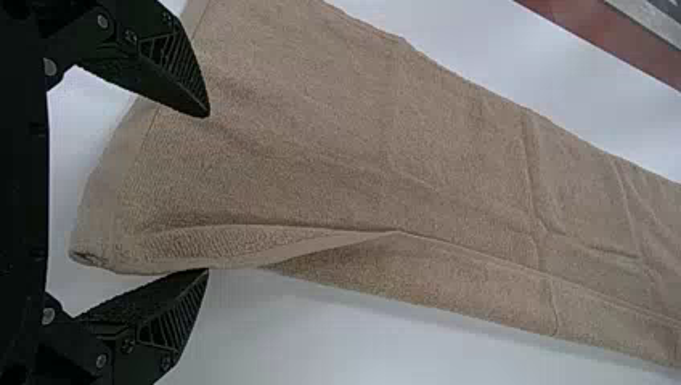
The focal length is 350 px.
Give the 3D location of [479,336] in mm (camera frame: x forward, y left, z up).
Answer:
(298, -120, -125)

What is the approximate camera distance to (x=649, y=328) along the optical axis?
393 millimetres

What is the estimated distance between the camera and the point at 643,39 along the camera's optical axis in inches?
131.92

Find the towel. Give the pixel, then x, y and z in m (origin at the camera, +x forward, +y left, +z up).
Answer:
(360, 159), at (0.279, -0.016, 0.025)

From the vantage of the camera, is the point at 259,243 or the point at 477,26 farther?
the point at 477,26

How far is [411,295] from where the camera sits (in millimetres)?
278

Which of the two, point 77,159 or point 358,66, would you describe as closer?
point 77,159

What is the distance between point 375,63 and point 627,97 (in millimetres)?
532

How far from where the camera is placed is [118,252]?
0.182m

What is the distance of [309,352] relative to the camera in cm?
23.3

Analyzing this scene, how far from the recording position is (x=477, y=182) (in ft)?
1.175

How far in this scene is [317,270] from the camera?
24.4cm

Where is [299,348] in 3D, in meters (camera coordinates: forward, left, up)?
(0.231, 0.027, -0.106)

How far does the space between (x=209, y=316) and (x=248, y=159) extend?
0.104m

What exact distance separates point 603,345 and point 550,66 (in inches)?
15.13

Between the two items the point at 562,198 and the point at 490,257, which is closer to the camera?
the point at 490,257

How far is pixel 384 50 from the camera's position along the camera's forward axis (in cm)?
36.2

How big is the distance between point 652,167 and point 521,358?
1.501 ft
